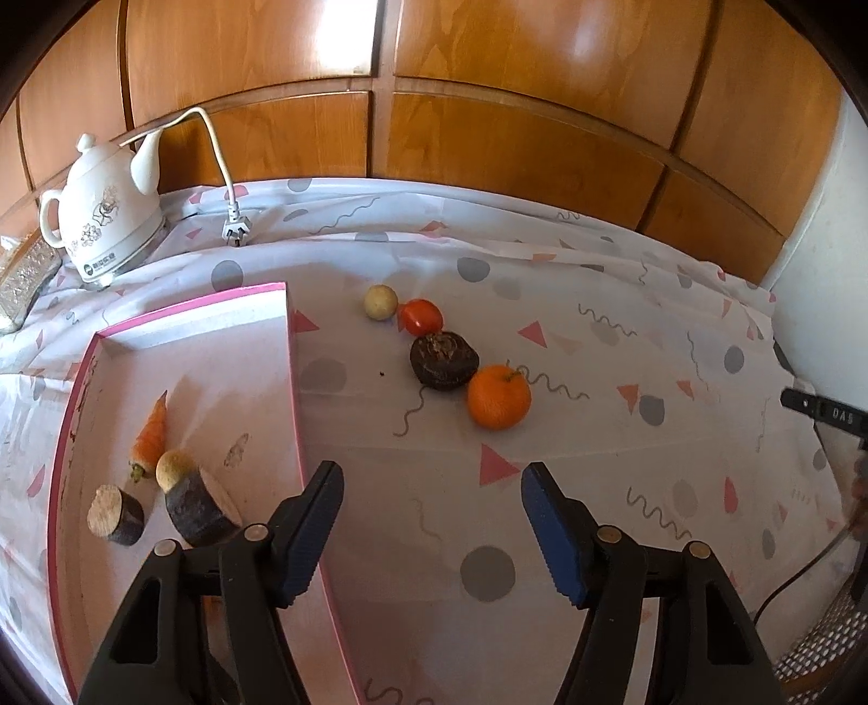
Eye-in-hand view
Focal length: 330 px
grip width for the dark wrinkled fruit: 4.1 cm
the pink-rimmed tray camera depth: 20.3 cm
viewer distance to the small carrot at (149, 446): 13.8 cm
